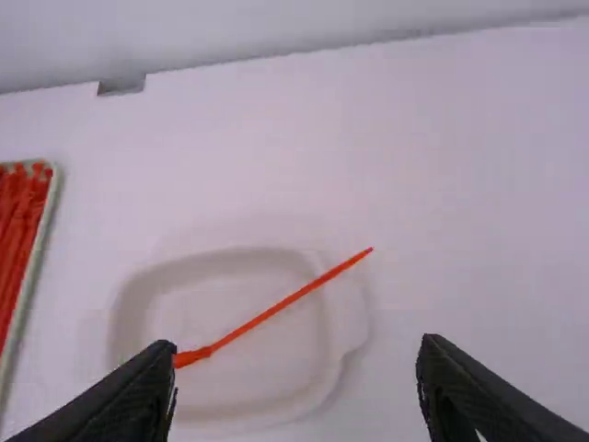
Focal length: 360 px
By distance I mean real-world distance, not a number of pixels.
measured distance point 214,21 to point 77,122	22 cm
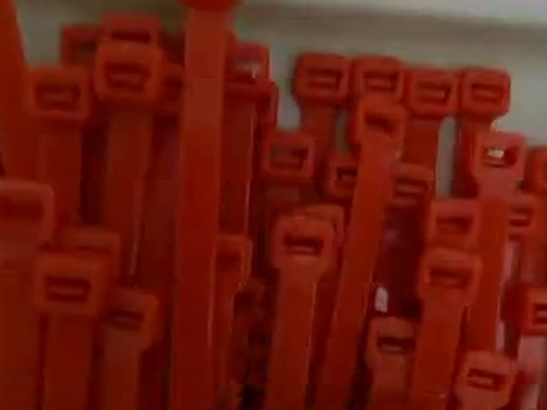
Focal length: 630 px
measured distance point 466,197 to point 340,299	3 cm
